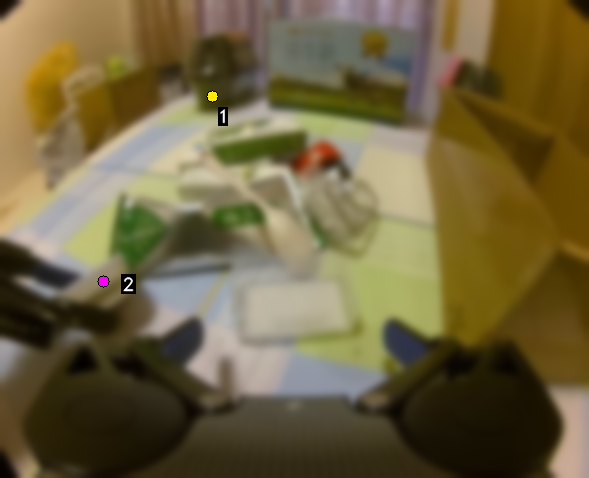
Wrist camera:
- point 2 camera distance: 158mm
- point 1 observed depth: 491mm
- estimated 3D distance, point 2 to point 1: 483mm
